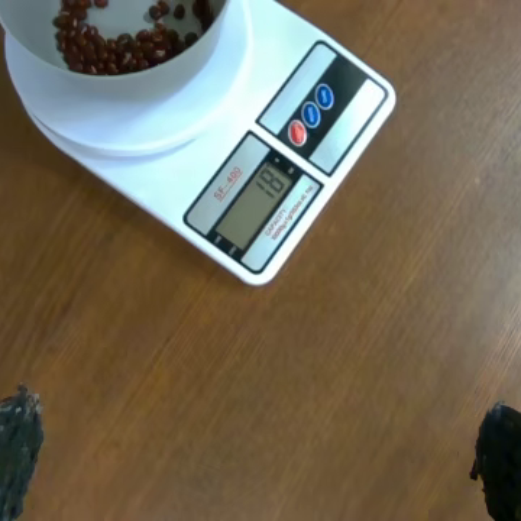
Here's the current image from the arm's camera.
Query: Does the scale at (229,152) appear on the right-hand side relative to the gripper?
(A) Yes
(B) No
Result: B
Query: Vertical offset of the scale w.r.t. gripper axis, gripper frame. Report lengths in millimeters.
Result: 7 mm up
Query: I need the approach-axis distance from the fingertips to the scale.
(A) 25 mm
(B) 208 mm
(C) 102 mm
(D) 50 mm
Result: B
